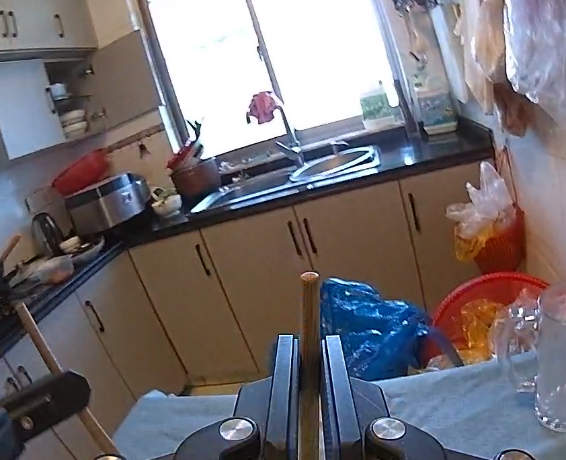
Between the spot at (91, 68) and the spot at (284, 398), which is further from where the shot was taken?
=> spot at (91, 68)
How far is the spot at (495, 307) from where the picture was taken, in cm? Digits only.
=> 82
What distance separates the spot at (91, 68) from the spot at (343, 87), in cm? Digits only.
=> 131
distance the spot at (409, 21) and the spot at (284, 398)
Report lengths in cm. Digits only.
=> 172
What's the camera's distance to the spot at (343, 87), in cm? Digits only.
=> 183
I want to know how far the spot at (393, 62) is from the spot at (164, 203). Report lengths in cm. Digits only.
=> 118
